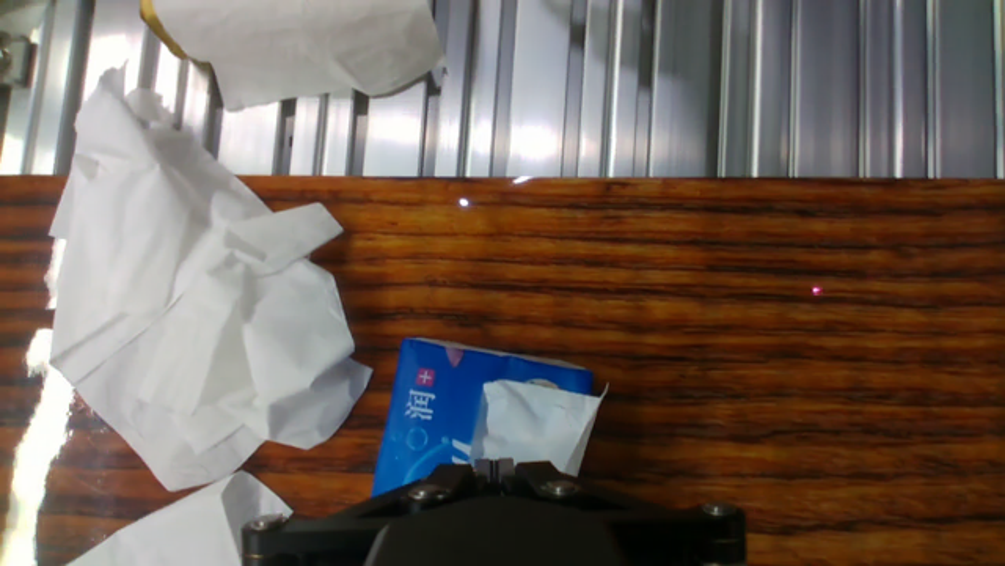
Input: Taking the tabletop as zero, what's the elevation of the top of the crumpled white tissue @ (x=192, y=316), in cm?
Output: It reaches 4.1 cm.
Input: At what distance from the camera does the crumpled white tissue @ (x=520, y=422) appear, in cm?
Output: The depth is 32.7 cm.
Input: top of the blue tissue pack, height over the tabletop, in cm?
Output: It reaches 5.0 cm.
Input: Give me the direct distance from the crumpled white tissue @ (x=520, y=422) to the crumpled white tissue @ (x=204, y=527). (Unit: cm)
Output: approx 17.1 cm
